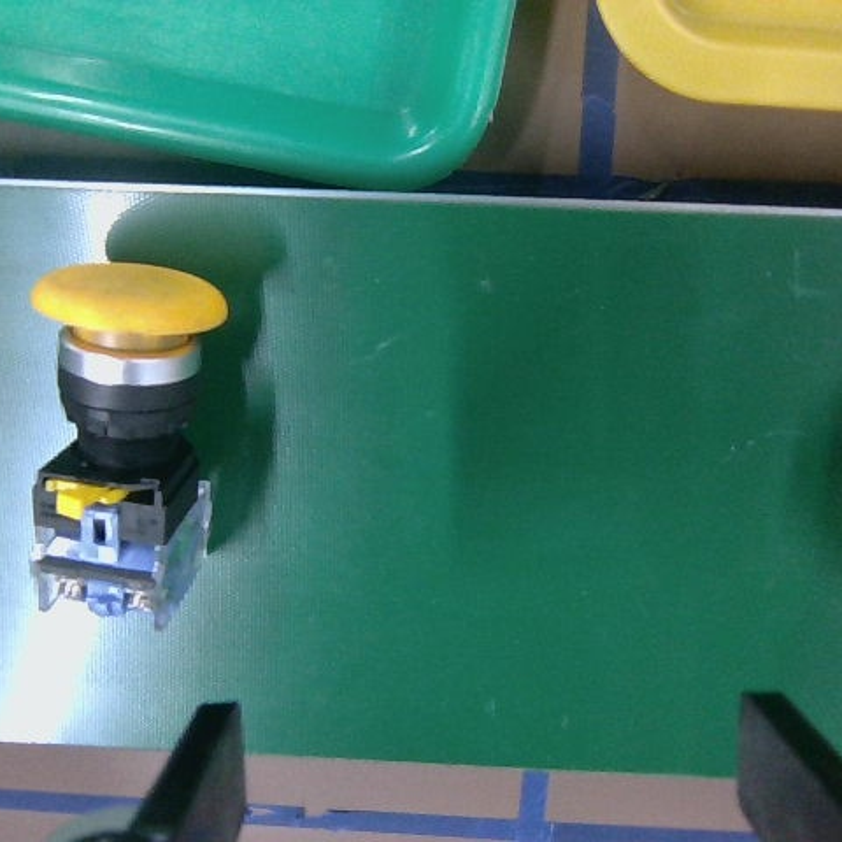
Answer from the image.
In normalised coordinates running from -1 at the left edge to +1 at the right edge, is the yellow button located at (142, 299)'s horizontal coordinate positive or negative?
Negative.
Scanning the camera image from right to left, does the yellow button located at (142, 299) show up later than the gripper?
Yes.
